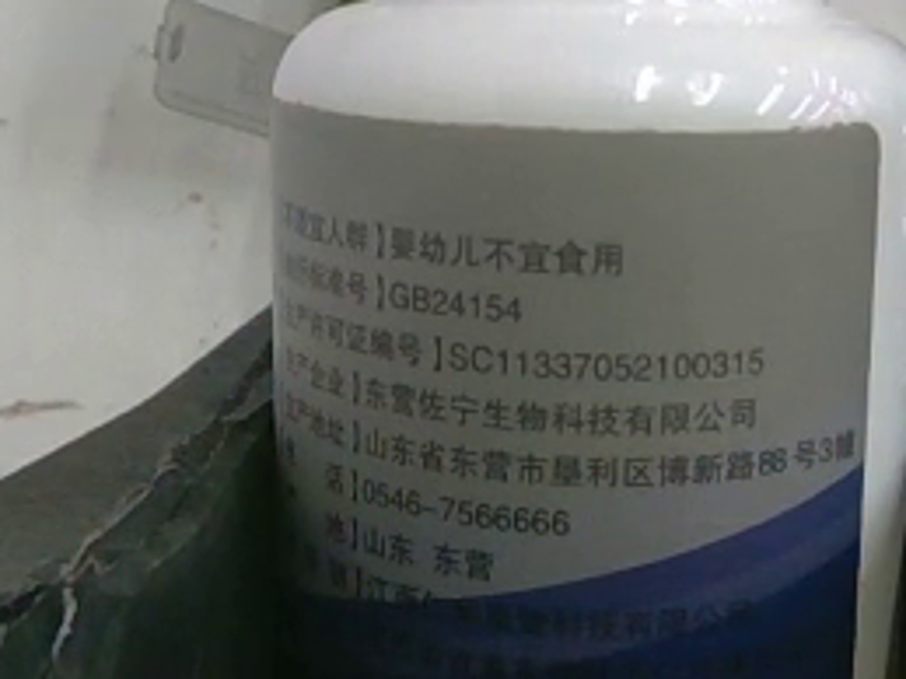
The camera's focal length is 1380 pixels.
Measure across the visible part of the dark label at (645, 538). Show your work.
Physical size ≈ 4.0 cm
Opposite edges: (291, 525), (857, 546)
Apparent size = √((857 - 291)² + (546 - 525)²) = 566 px
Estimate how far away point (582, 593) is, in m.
0.087
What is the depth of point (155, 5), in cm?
33.3
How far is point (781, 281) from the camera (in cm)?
8.6
